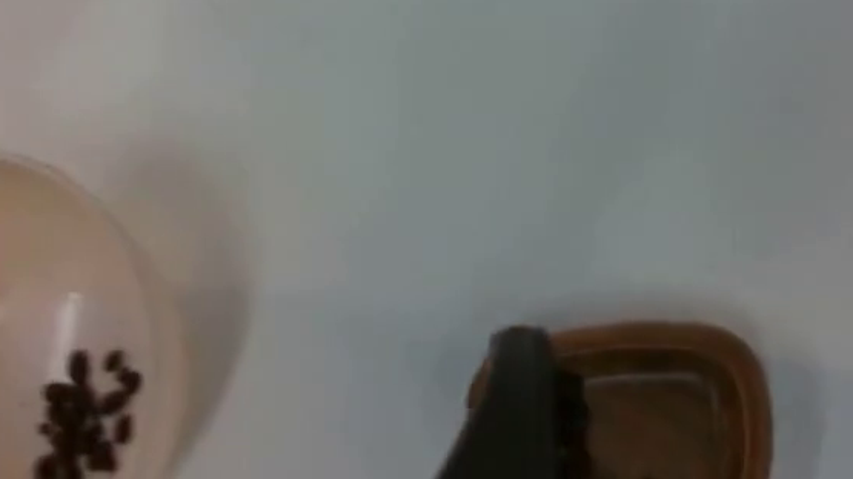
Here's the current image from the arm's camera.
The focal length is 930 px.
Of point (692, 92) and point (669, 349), point (692, 92) is lower.
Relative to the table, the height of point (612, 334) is 0.016 m.
